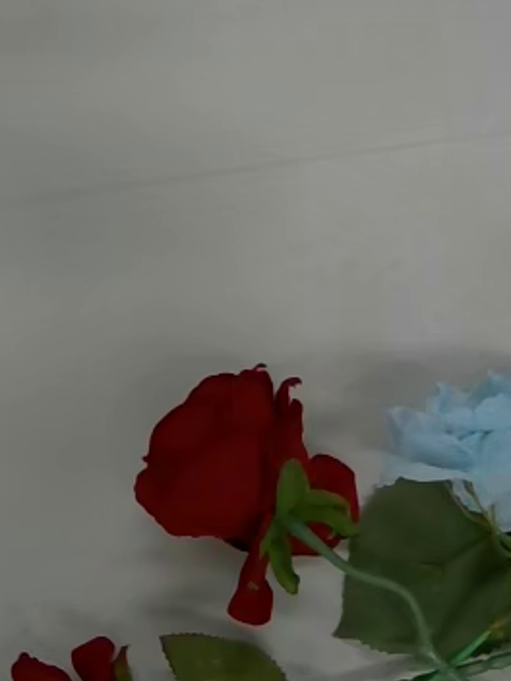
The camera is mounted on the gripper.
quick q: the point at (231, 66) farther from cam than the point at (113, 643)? yes
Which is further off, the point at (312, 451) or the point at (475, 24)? the point at (475, 24)
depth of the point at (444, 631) 33.7 centimetres
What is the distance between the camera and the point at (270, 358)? 38.4 centimetres
